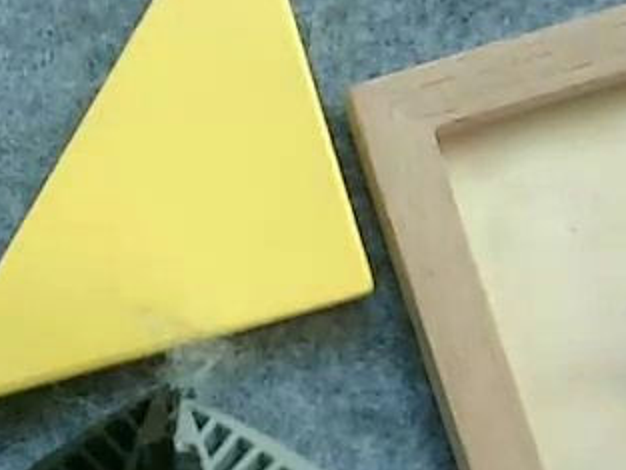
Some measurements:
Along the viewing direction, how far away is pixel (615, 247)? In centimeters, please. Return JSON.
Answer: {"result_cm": 14}
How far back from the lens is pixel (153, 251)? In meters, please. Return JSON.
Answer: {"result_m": 0.13}
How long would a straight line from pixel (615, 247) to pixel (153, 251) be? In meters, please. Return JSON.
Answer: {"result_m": 0.07}
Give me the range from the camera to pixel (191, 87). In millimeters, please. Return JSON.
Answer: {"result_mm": 131}
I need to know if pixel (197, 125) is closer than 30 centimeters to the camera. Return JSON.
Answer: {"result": true}
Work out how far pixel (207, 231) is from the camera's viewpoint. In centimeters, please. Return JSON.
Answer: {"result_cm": 13}
